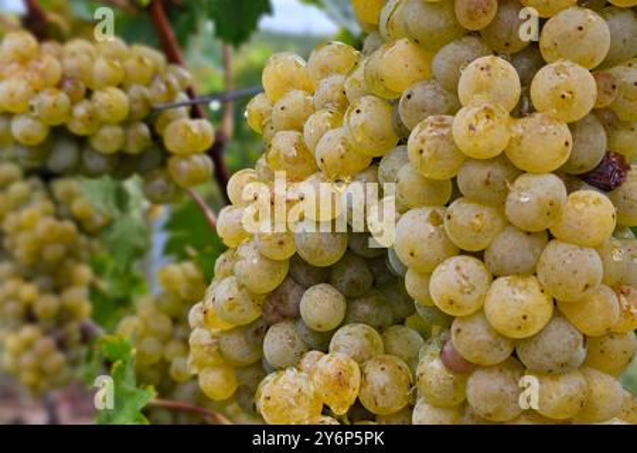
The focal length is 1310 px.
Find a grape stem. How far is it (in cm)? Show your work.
Position in the image: (190, 409)
Endpoints: (152, 399), (231, 422)
Span in pixels = √((231 - 152)² + (422 - 399)²) = 82 px
Real span ≈ 3.1 cm
Distance = focal length · real span / span in pixels = 1310 · 3.1 / 82 = 49.5 cm
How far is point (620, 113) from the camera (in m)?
0.353
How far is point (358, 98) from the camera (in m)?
0.372
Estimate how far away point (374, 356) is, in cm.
36.4
